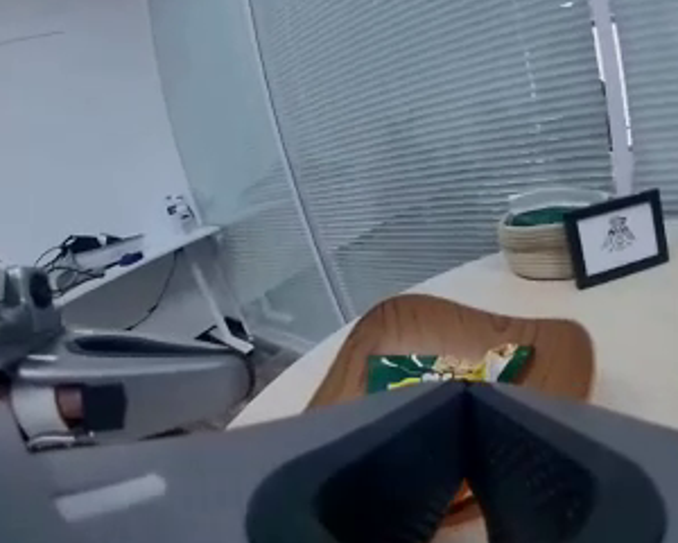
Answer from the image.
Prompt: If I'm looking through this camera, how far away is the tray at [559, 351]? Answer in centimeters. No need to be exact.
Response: 24

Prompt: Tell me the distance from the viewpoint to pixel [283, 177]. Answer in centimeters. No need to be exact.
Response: 134

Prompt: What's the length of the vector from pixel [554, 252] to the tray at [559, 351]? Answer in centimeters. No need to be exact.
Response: 23

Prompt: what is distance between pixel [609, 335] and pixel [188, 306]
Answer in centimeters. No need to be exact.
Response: 229

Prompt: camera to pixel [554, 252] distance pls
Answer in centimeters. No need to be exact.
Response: 41

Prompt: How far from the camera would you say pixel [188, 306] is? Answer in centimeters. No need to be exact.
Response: 222

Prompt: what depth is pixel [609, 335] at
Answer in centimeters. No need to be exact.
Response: 29

